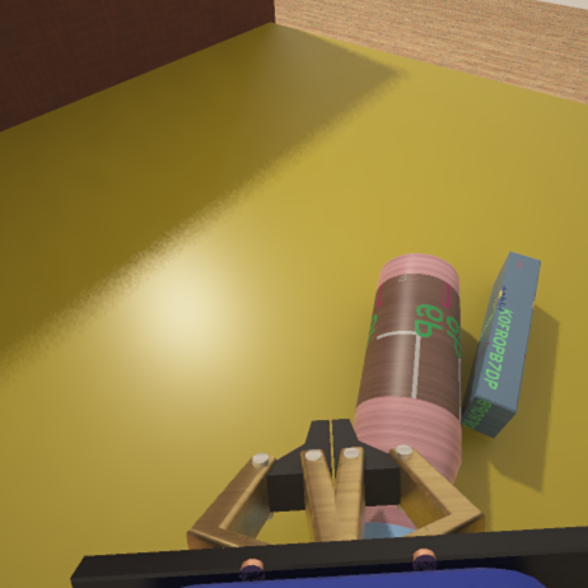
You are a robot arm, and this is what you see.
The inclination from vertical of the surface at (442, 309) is 65 degrees.
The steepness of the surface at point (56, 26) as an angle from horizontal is 90 degrees.
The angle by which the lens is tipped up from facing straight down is 40 degrees.
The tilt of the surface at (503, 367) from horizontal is 0 degrees.
